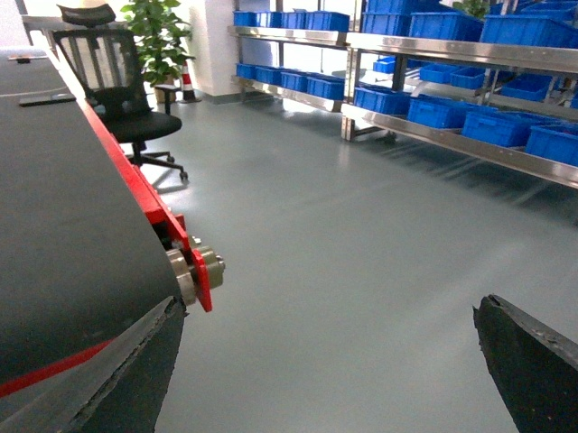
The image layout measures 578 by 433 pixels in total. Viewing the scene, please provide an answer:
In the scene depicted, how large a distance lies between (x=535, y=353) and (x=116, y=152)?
2.993 feet

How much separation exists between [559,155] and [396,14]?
138.4 centimetres

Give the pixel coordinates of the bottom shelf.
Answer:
(470, 143)

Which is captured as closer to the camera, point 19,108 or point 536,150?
point 19,108

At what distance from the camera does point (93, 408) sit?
6.3 centimetres

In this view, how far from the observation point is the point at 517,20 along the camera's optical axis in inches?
77.31

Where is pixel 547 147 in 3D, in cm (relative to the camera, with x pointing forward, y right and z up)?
(200.4, 139.8, 43.1)

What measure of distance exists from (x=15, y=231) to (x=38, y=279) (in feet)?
0.480

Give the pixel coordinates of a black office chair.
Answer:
[112, 90]

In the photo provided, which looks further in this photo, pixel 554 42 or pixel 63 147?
pixel 554 42

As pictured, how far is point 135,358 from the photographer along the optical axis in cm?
7.5

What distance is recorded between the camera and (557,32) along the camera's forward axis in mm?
1963

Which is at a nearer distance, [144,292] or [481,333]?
[481,333]

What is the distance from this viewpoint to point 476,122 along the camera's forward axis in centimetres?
230.0

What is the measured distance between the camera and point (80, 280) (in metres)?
0.445

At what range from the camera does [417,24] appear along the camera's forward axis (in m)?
2.365

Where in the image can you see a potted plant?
(162, 35)

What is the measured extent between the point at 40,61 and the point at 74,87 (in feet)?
3.442

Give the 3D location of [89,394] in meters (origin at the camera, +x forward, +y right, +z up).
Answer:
(0.065, -0.037, -0.030)

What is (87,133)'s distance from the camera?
3.121ft
